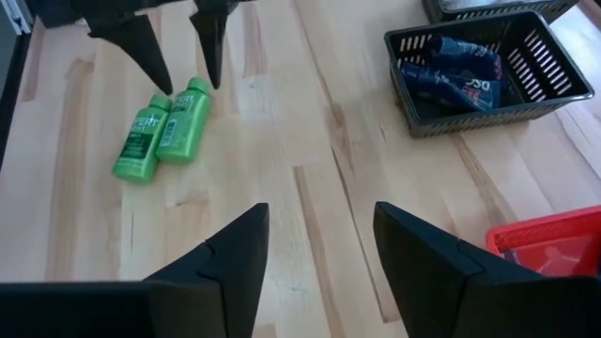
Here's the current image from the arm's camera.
Which horizontal and vertical shift centers the end effector on the red basket at (551, 243)? Use cm. Roughly is fine.
=> Move the gripper 20 cm to the right and 9 cm down.
find the forward offset of the green tube at (191, 111) from the fingertips along the gripper's pointing direction
Use cm. Roughly is fine.
=> About 22 cm.
What left-right and up-down translation of the end effector aligns it with the black basket at (547, 84), leaving depth alone? Use cm. Roughly is fine.
=> 23 cm to the right and 3 cm up, roughly.
Do you need to move left to be aligned with the green tube at (191, 111)? (yes/no)
=> yes
How much farther forward along the gripper's pointing direction is the red basket at (551, 243) than the fingertips? Use cm. Roughly is fine.
=> That'd be 12 cm.
How far ahead of the fingertips, along the approach axis, is the black basket at (547, 84)? Use cm. Roughly is fine.
=> Around 21 cm forward.
